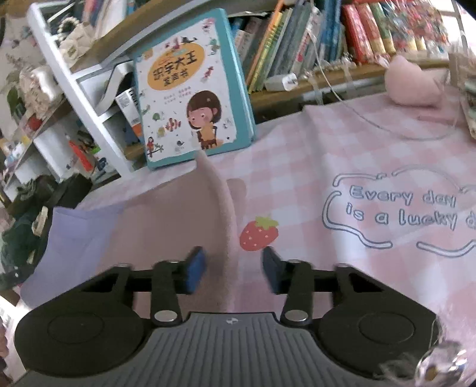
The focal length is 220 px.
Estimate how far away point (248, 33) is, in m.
0.379
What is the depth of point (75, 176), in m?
0.620
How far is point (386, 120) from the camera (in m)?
0.242
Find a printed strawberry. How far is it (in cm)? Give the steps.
Pixel: (258, 233)
Edge pixels: (241, 246), (276, 221)
Apparent size = sqrt((276 - 241)^2 + (246 - 221)^2) = 43 px
Actual size ≈ 4.0 cm
Depth = focal length * actual size / apparent size = 220 * 4.0 / 43 = 20.5 cm
